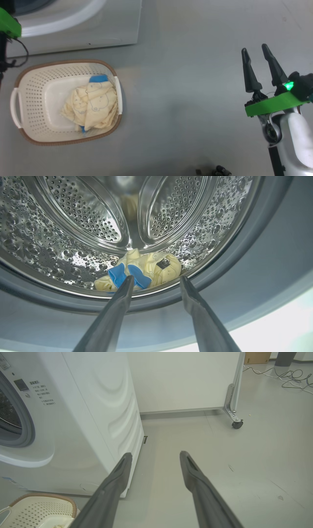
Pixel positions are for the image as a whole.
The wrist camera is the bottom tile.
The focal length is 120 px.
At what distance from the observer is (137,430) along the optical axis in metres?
0.67

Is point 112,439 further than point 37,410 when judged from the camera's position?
Yes

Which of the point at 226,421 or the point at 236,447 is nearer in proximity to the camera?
the point at 236,447

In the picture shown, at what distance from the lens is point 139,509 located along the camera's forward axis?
0.48 m

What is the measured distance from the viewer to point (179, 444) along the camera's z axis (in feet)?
2.45

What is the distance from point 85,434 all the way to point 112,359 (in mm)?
279

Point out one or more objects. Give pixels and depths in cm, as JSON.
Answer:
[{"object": "washing machine", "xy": [73, 415], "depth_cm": 25.1}]

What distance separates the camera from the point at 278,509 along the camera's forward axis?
1.359 feet

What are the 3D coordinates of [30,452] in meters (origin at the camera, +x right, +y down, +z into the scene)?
(-0.425, 0.046, 0.383)

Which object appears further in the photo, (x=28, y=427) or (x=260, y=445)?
(x=260, y=445)

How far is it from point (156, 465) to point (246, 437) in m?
0.57

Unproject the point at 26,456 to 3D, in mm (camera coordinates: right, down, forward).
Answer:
(-458, 62, 400)

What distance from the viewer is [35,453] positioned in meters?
0.38

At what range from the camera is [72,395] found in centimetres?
24.6

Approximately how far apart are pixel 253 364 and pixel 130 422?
234.5 cm

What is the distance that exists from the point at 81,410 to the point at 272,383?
73.31 inches

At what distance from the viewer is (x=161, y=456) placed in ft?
2.26

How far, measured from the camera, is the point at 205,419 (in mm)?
923
